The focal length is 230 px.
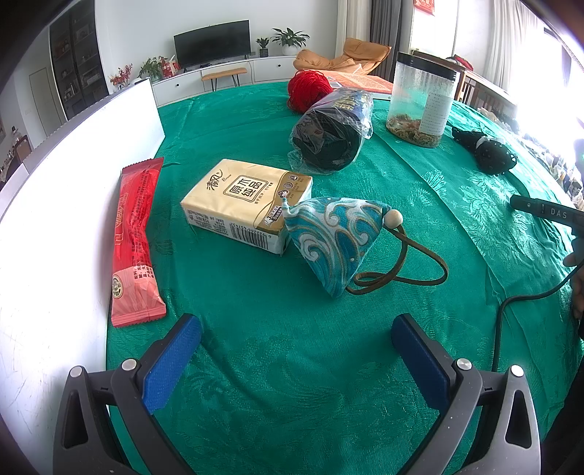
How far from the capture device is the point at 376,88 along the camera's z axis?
34.5 centimetres

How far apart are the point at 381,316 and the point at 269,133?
0.751ft

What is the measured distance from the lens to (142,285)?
0.11 m

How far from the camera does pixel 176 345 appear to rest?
8.2 cm

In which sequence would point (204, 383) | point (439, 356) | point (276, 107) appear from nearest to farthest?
point (439, 356) < point (204, 383) < point (276, 107)

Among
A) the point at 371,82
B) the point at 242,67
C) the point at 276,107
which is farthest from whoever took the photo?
the point at 242,67

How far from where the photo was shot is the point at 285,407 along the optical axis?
88 millimetres

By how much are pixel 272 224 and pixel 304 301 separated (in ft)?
0.15

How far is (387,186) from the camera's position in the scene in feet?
0.59

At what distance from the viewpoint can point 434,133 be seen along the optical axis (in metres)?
0.22

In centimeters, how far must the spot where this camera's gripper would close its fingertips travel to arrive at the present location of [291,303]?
1.3

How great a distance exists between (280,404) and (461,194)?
0.787 ft

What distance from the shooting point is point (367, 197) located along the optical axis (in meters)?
0.17

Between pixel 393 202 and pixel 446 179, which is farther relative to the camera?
pixel 446 179

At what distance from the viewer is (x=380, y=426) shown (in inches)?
3.11

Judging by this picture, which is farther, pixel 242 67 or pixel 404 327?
pixel 242 67

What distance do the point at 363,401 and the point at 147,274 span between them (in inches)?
5.37

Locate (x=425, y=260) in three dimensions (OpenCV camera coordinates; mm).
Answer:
(89, 7, 135)

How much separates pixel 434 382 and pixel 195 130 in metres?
0.35

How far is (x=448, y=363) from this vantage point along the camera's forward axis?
62mm

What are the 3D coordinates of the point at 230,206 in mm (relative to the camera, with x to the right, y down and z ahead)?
(-39, -27, 130)

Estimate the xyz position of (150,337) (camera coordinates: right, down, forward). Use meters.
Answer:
(-0.084, 0.050, 0.105)

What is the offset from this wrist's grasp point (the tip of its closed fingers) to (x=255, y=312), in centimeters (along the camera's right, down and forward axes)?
(-2.1, -0.2, -1.4)

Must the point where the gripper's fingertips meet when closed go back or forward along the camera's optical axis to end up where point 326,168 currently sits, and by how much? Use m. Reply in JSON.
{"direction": "forward", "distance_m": 0.055}

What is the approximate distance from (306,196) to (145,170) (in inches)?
5.10

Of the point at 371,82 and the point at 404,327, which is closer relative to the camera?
the point at 404,327

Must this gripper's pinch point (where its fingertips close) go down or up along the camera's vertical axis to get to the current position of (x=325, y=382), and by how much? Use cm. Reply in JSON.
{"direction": "down", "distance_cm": 2.8}
